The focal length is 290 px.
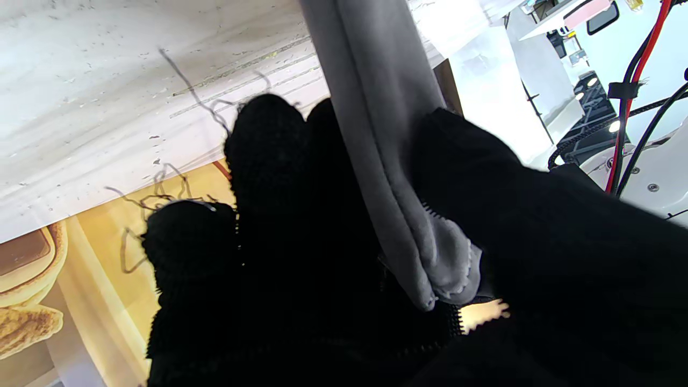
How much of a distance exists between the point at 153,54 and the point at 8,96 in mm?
91

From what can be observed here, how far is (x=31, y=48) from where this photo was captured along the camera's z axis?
0.163 meters

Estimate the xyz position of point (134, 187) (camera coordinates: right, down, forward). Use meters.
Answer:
(-0.338, -0.010, 0.475)

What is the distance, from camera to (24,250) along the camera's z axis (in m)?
0.405

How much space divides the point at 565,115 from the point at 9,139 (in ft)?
15.324

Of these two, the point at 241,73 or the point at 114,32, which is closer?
the point at 114,32

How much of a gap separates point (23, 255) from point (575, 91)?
18.204 feet

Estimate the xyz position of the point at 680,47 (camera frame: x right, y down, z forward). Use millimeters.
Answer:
(3354, -1447, 2819)

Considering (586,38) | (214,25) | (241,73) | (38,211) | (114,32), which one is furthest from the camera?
(586,38)

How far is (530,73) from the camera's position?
11.278 ft

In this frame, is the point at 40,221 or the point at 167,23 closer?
the point at 167,23

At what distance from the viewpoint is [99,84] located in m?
0.218

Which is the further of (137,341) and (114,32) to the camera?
(137,341)

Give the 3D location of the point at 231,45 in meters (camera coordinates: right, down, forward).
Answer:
(-0.099, -0.132, 0.262)

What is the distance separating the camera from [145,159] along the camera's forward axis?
39.9 cm

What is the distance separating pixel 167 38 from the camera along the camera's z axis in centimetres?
21.3

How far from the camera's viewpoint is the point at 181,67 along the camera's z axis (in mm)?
254

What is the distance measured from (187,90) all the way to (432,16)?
388 mm

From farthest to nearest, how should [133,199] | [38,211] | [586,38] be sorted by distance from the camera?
[586,38], [133,199], [38,211]

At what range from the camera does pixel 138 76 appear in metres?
0.233

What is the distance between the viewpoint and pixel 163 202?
0.520m

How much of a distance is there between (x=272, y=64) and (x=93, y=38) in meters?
0.179

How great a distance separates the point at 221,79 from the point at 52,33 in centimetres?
15.3
